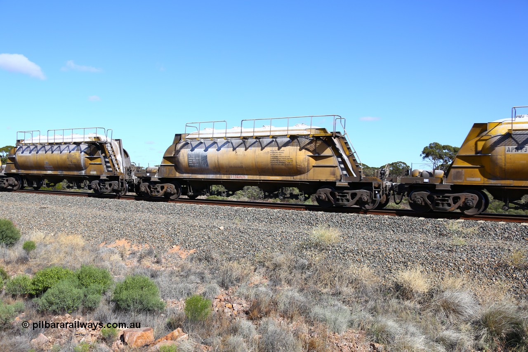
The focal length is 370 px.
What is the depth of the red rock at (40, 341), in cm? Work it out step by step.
Opposite edges: (32, 346), (46, 336)
Actual span ≈ 24.3 cm
Span in the image = √((46 − 32)² + (346 − 336)²) = 17 px
Distance = focal length × actual span ÷ span in the image = 370 × 24.3 ÷ 17 = 528.9 cm
